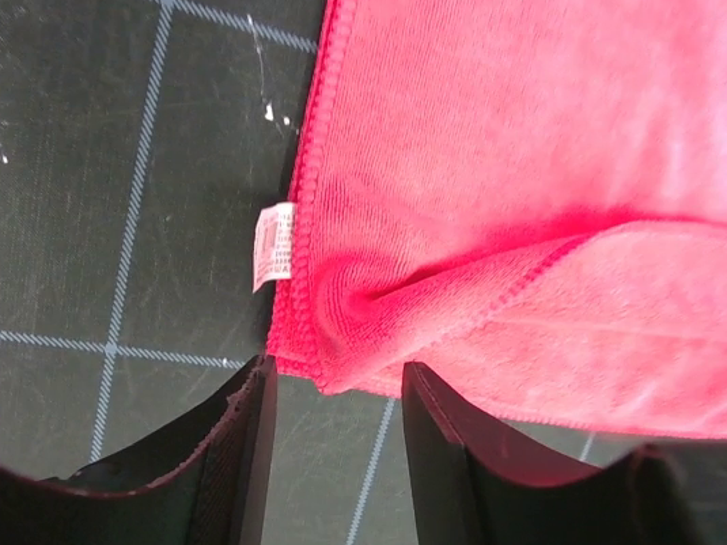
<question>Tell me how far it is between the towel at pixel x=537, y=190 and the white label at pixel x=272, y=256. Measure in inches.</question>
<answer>3.9 in.</answer>
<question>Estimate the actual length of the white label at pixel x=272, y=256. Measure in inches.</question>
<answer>0.9 in.</answer>
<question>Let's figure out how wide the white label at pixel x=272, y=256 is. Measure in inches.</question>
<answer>0.5 in.</answer>
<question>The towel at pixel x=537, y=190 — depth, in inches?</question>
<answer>7.6 in.</answer>
